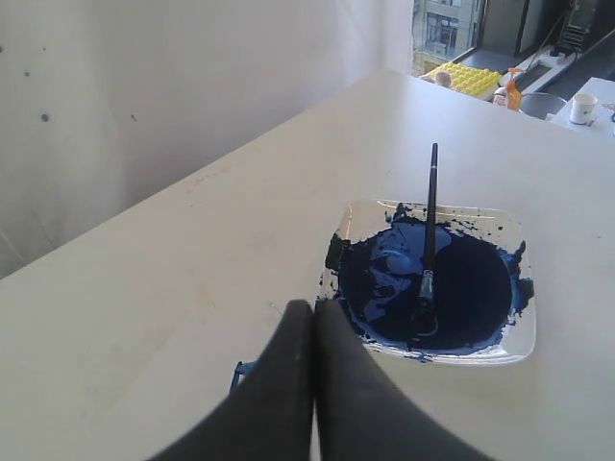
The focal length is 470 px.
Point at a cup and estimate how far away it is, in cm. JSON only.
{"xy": [583, 108], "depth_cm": 162.1}
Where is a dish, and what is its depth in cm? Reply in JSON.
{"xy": [519, 331], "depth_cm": 49.4}
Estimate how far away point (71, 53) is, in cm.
65.6
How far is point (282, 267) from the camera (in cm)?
61.4
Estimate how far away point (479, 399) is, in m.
0.458
